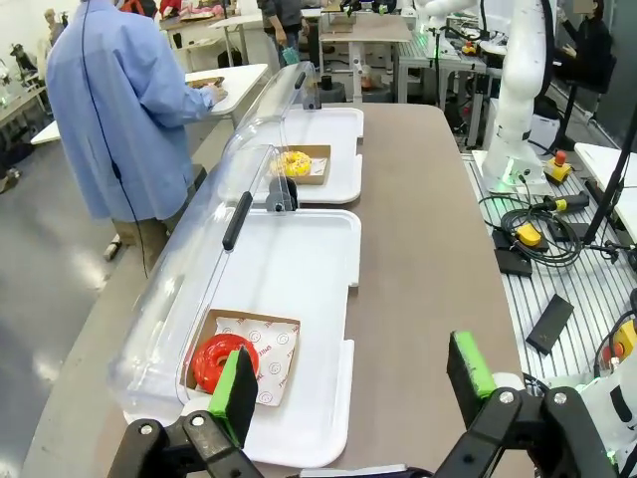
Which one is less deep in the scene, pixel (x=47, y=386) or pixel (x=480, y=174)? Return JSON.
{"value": "pixel (x=480, y=174)"}

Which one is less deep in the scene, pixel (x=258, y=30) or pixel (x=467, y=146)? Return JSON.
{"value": "pixel (x=467, y=146)"}

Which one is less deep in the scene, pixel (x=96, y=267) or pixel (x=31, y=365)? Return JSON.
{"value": "pixel (x=31, y=365)"}

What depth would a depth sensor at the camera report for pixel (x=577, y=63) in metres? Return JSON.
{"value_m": 1.9}

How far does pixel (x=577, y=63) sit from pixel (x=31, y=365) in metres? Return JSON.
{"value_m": 4.0}

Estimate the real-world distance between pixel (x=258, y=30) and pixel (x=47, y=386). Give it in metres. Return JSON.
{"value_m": 3.6}

